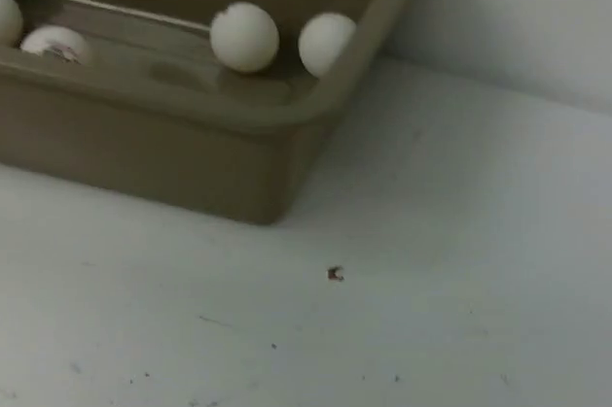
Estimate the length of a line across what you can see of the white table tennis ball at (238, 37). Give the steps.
True size: about 4.0 cm
Edges: (210, 37), (278, 37)
Apparent size = 278 - 210 = 68 px
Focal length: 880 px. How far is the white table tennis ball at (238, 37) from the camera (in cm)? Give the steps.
Distance from the camera = focal length * true size / apparent size = 880 * 4.0 / 68 = 51.8 cm
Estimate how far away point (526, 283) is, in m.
0.476
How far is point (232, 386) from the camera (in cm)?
40.9
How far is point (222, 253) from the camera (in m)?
0.472
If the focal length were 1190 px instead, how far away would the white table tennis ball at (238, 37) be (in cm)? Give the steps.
Distance from the camera = focal length * true size / apparent size = 1190 * 4.0 / 68 = 70.0 cm
